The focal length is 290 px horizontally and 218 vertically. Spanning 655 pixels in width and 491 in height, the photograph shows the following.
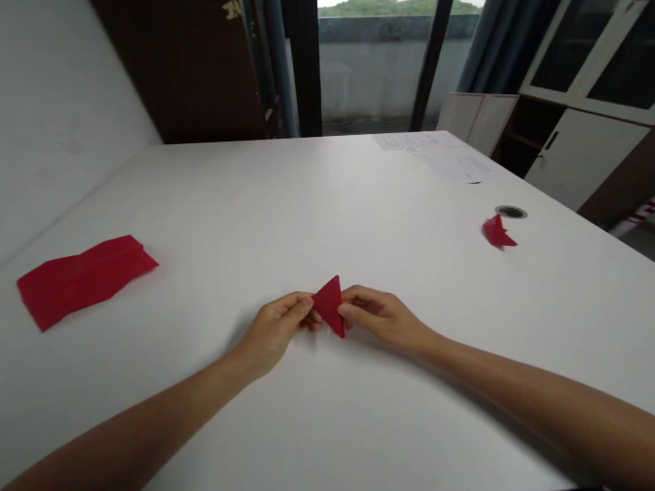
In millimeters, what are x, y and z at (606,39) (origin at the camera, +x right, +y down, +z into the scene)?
(1205, -1174, 1078)

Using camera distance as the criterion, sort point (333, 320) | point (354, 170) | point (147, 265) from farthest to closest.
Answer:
point (354, 170), point (147, 265), point (333, 320)

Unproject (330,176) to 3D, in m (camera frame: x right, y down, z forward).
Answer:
(0.010, -0.282, 0.853)

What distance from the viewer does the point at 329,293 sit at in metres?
0.368

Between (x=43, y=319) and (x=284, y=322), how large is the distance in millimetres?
409

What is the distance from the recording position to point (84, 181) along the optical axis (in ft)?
2.455

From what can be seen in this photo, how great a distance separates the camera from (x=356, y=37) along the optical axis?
1.633 meters

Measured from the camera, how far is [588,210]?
1433 millimetres

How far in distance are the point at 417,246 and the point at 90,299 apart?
604mm

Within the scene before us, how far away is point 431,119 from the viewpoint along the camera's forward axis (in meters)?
2.028

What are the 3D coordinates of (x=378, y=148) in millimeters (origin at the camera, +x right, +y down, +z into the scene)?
(182, -457, 964)

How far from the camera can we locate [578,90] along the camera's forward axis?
126.4cm

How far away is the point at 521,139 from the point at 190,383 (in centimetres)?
217.7

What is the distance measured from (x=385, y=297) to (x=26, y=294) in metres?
0.597

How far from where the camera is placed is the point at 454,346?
357mm

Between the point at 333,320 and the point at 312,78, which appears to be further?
the point at 312,78

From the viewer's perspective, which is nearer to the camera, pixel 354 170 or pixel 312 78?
pixel 354 170

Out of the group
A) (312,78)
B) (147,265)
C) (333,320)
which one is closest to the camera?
(333,320)

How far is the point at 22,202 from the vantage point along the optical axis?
624 millimetres

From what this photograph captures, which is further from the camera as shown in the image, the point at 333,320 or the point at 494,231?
the point at 494,231

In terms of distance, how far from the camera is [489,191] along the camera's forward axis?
0.722m

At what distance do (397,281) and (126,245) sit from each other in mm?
543

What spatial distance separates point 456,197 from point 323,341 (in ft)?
1.797
